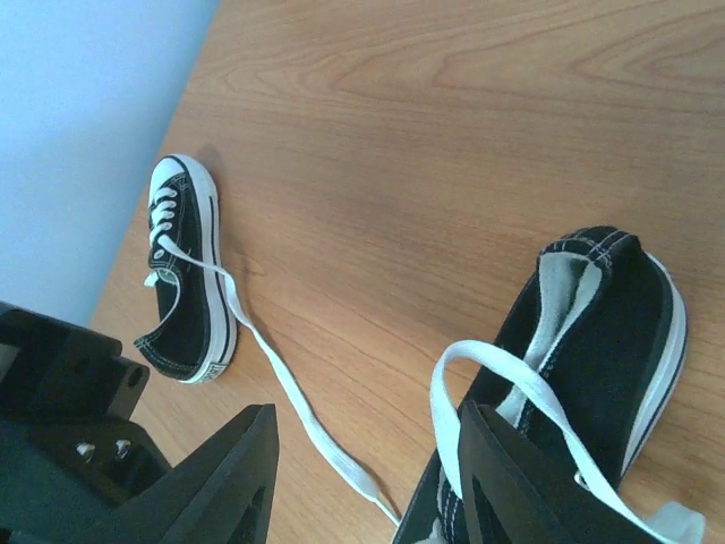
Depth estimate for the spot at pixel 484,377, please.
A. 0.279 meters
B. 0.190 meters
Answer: B. 0.190 meters
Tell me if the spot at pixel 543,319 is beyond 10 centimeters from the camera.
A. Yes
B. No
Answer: A. Yes
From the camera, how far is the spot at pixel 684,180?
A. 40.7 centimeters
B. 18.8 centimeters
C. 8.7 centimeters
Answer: B. 18.8 centimeters
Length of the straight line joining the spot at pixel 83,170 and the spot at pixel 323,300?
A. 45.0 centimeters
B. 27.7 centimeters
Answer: A. 45.0 centimeters
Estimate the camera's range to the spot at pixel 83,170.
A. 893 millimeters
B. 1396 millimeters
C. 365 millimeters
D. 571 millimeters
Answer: D. 571 millimeters
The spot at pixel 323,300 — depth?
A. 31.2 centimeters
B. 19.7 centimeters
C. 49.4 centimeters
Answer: A. 31.2 centimeters
